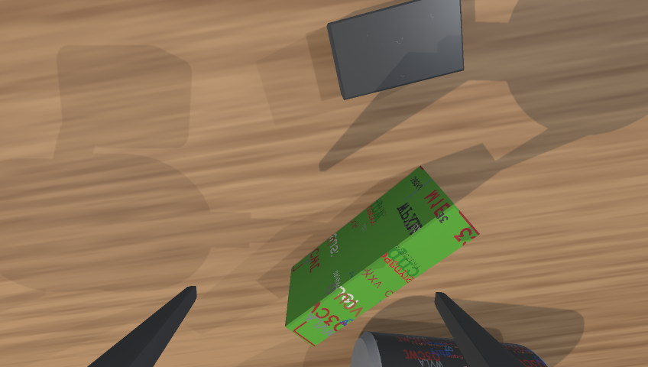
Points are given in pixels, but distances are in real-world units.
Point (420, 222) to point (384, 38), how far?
3 in

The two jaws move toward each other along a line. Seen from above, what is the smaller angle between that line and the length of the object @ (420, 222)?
45°

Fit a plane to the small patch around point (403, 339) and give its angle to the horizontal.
62°

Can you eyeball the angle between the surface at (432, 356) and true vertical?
6°

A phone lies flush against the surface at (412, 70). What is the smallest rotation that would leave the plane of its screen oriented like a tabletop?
0°

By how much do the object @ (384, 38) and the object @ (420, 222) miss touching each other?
2 in

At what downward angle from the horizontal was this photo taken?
66°

